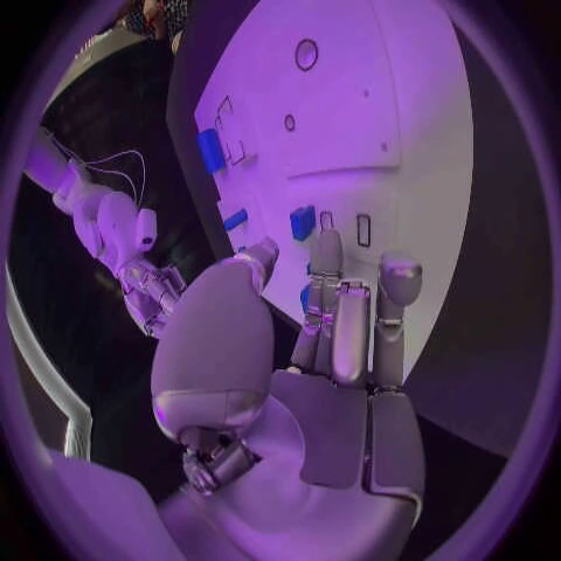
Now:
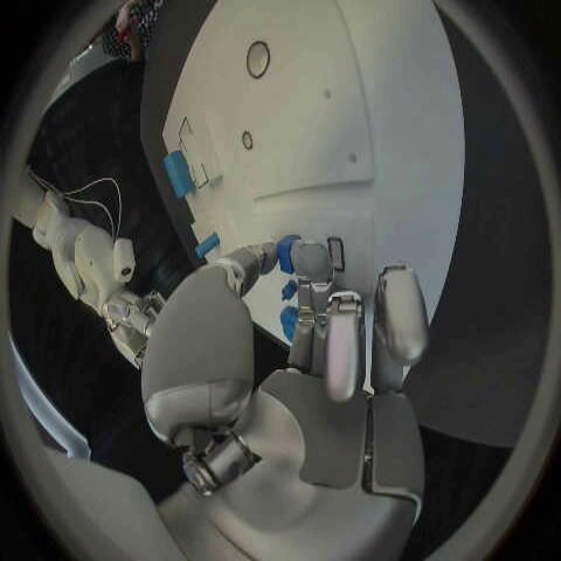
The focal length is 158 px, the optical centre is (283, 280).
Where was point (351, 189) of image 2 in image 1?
[380, 174]
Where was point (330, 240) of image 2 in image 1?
[359, 216]
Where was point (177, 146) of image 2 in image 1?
[211, 124]
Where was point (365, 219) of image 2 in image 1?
[390, 200]
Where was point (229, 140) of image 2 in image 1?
[270, 122]
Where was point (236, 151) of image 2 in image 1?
[276, 132]
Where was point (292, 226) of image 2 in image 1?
[324, 203]
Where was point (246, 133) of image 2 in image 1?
[289, 116]
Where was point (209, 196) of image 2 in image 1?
[241, 174]
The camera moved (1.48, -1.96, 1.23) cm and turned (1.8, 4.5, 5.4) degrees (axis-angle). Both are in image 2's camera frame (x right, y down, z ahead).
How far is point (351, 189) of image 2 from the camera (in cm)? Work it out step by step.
Match in image 1: (380, 174)
Lens distortion: too large to triangulate
Depth ~ 8.8 cm
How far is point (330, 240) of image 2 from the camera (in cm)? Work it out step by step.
Match in image 1: (359, 216)
Lens distortion: too large to triangulate
Depth ~ 11.4 cm
